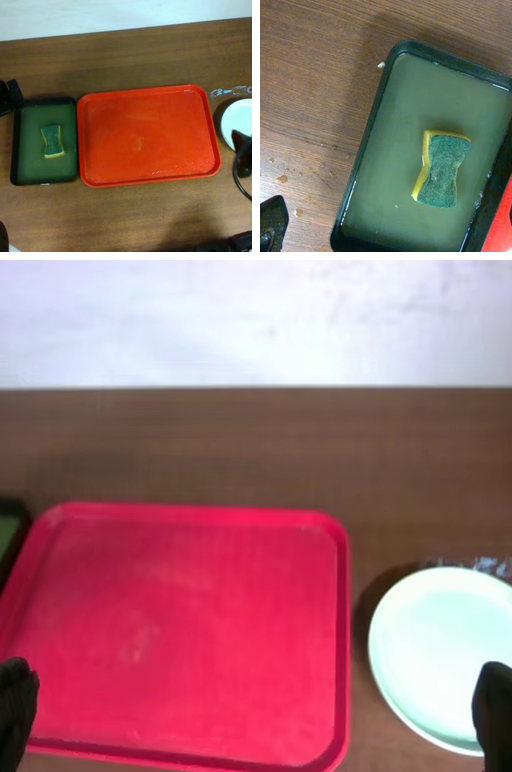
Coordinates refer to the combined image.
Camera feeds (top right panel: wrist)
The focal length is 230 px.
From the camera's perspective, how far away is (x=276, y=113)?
0.30m

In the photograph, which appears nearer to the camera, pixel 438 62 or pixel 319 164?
pixel 438 62

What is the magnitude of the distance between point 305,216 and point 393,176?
0.432 feet

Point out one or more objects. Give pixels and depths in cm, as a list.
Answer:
- green tray [379,133]: 30.0 cm

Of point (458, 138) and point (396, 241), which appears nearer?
point (458, 138)

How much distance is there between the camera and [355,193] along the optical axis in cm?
30.8

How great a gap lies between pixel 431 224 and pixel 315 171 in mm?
175

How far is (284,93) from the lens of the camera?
0.982ft

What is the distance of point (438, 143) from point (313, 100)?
0.17 meters

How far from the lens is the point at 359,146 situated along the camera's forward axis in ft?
1.00

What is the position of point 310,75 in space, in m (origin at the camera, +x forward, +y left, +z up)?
(0.297, 0.097, 0.064)

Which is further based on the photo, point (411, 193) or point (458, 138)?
point (411, 193)

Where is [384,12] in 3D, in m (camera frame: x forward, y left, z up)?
(0.290, 0.002, 0.145)

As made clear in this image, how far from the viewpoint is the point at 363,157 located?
0.30 metres

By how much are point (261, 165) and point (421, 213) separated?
22.3 cm

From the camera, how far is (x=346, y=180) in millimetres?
310

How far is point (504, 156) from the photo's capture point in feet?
0.95

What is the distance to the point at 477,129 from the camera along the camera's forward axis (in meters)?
0.30
